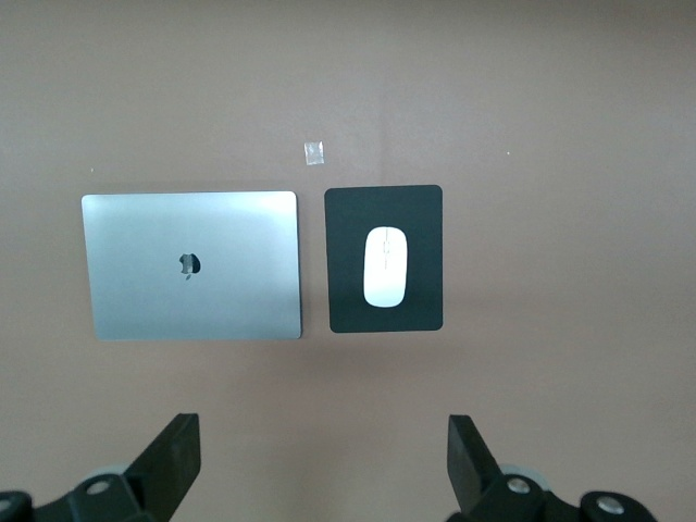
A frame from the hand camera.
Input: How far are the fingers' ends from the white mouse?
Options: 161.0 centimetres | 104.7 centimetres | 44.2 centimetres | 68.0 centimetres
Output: 44.2 centimetres
